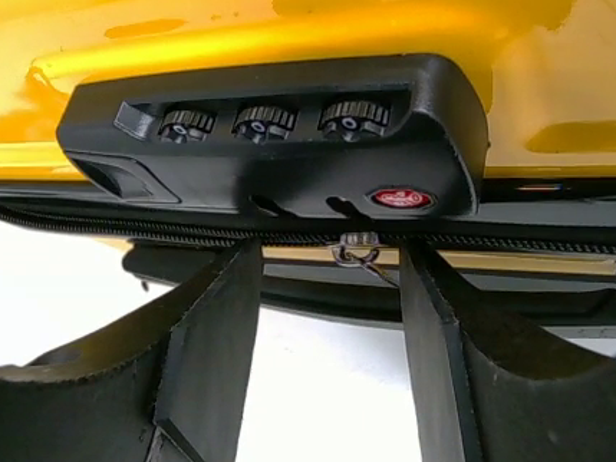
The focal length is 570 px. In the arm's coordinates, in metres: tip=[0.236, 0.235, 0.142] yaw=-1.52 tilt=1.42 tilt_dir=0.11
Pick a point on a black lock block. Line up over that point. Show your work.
Black lock block: at (274, 137)
Where the gripper would land: (330, 249)
Gap right in the image: about 0.014 m, ignoring height (the point only appears left of the landing spot because of the viewpoint)
Gap up in the image: about -0.002 m
Image right, in the arm's axes = (cos(yaw), sin(yaw)) = (cos(-1.52), sin(-1.52)) = (0.051, -0.999)
Image up, in the arm's axes = (-sin(yaw), cos(yaw)) = (0.999, 0.051)
Move = gap right * image right + gap up * image up = 0.014 * (0.051, -0.999) + (-0.002) * (0.999, 0.051) = (-0.001, -0.014) m
New position = tip + move = (0.236, 0.235) + (-0.001, -0.014) = (0.235, 0.221) m
Length of the move = sqrt((-0.001)^2 + (-0.014)^2) = 0.014 m
Lined up before the move (within 0.02 m)? 0.014 < 0.02, so yes
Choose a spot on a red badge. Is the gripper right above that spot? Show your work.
Red badge: at (401, 198)
Where the gripper would land: (330, 249)
Gap right in the image: about 0.029 m
Gap up in the image: about -0.005 m, ignoring height (the point only appears above the landing spot because of the viewpoint)
Image right, in the arm's axes = (cos(yaw), sin(yaw)) = (cos(-1.52), sin(-1.52)) = (0.051, -0.999)
Image up, in the arm's axes = (-sin(yaw), cos(yaw)) = (0.999, 0.051)
Move = gap right * image right + gap up * image up = 0.029 * (0.051, -0.999) + (-0.005) * (0.999, 0.051) = (-0.004, -0.029) m
New position = tip + move = (0.236, 0.235) + (-0.004, -0.029) = (0.232, 0.206) m
Length of the move = sqrt((-0.004)^2 + (-0.029)^2) = 0.029 m
Lined up (within 0.02 m)? 0.029 >= 0.02, so no
